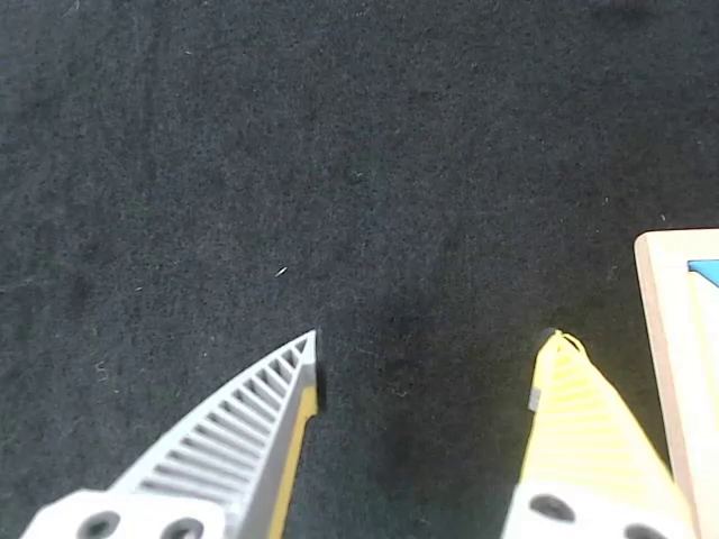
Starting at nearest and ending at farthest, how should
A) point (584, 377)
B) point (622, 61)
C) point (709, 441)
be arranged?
point (584, 377) → point (709, 441) → point (622, 61)

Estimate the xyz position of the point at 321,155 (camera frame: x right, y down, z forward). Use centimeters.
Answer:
(-0.9, -3.7, 17.6)

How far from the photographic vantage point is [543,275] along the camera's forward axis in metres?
0.16

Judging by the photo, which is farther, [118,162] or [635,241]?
[118,162]

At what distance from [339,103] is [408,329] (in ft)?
0.27

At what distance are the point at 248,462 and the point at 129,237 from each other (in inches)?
4.51

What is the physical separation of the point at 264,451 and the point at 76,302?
0.11 m

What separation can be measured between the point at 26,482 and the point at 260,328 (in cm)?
8.6

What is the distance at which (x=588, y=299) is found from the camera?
15.7 centimetres

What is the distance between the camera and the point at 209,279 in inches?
6.67

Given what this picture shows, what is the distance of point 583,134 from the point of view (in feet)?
0.56

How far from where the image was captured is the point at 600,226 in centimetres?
16.2

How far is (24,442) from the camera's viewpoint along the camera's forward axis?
6.37 inches

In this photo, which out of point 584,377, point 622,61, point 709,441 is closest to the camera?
point 584,377

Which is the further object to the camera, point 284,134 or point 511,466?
point 284,134

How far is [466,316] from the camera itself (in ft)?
0.52

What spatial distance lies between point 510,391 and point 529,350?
1.4 cm

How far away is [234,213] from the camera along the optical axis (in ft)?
0.57

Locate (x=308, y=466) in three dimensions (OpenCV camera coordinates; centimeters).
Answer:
(-1.2, 6.1, 15.3)

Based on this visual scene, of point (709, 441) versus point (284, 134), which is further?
point (284, 134)

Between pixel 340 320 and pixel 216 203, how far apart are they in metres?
0.06

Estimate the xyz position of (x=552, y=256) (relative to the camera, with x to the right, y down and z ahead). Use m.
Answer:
(0.064, -0.002, 0.161)

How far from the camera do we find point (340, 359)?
0.523ft
